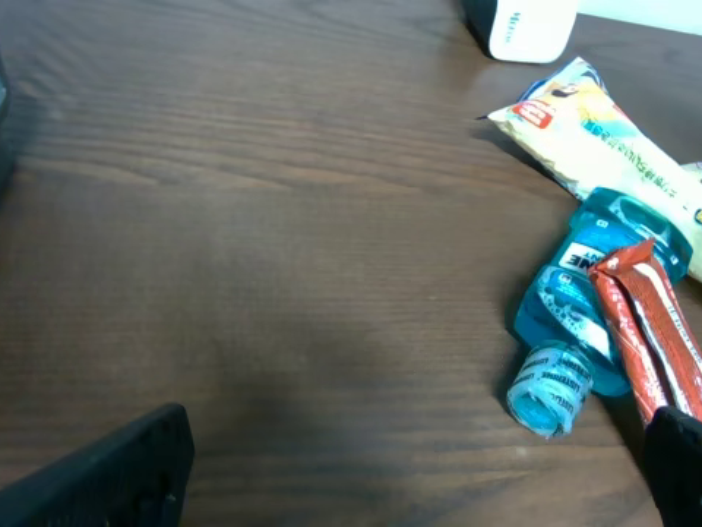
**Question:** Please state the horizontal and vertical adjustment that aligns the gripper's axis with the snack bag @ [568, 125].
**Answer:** Right by 108 mm; up by 14 mm

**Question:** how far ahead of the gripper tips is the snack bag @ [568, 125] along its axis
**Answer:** ~269 mm

